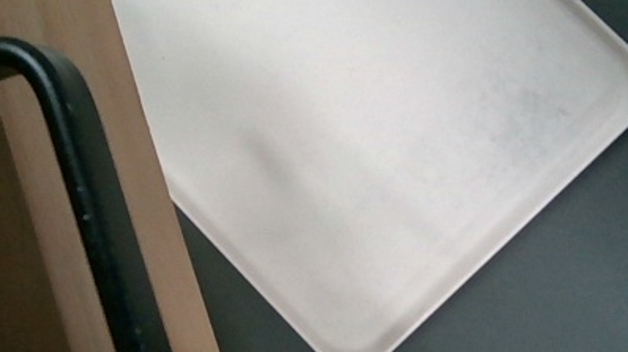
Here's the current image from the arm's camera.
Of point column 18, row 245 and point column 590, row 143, point column 590, row 143 is lower.
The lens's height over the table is 0.393 metres.
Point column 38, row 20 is 0.222 metres above the table.
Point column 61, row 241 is 0.239 metres above the table.
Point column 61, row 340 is 0.252 metres above the table.
